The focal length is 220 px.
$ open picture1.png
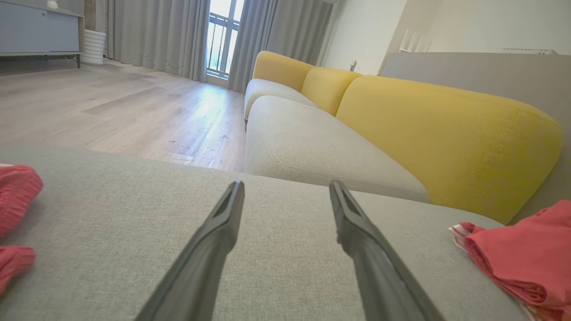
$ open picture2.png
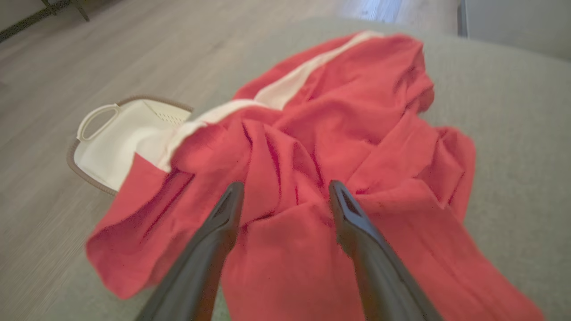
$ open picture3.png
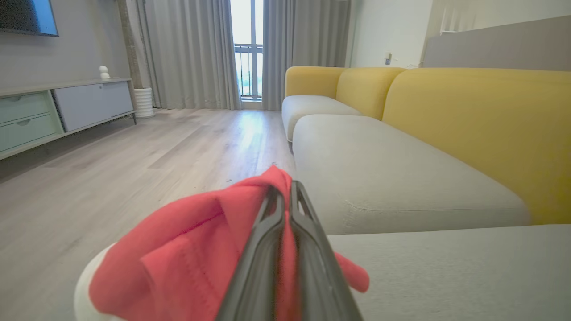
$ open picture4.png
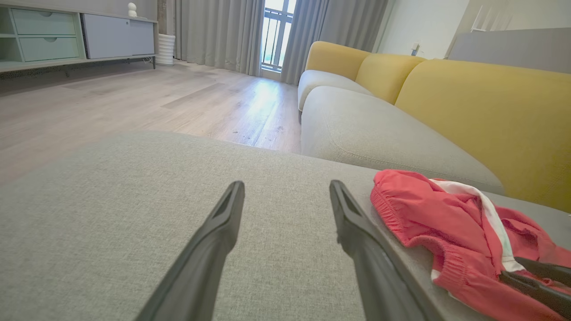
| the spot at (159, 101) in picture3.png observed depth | 332 cm. |
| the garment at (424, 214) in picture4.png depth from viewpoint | 22 cm. |
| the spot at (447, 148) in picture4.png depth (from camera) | 70 cm. |
